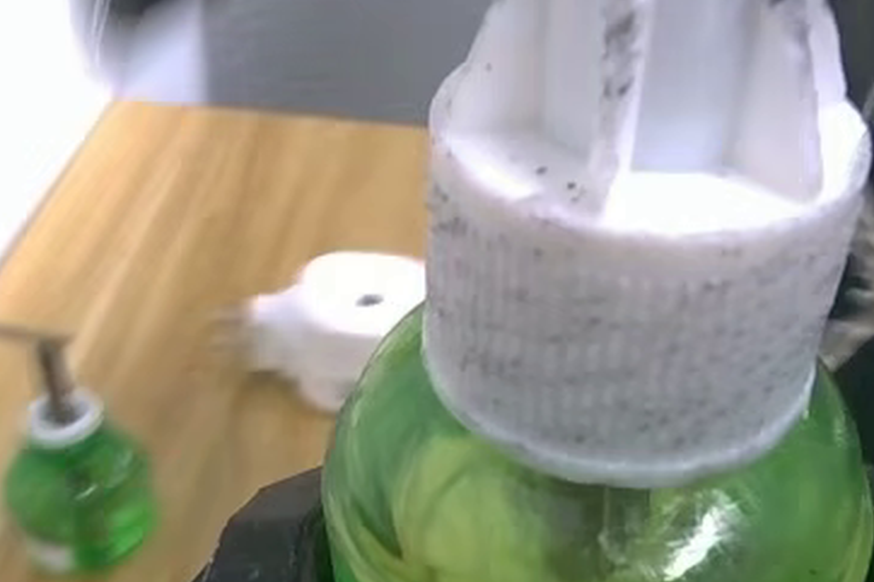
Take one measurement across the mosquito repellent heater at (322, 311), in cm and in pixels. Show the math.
True span ≈ 6.2 cm
Opposite edges: (275, 375), (368, 252)
Apparent span = √((368 - 275)² + (375 - 252)²) = 154 px
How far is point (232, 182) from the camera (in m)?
0.498
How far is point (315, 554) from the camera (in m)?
0.074
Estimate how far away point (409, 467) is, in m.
0.065
